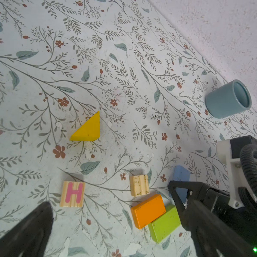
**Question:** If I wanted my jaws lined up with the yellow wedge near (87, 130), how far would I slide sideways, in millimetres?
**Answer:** Left by 49 millimetres.

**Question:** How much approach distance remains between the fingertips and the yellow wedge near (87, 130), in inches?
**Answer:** Roughly 5.0 inches.

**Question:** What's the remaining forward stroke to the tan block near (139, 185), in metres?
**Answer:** Roughly 0.112 metres.

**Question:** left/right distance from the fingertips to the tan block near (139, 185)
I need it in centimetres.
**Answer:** Right by 3.0 centimetres.

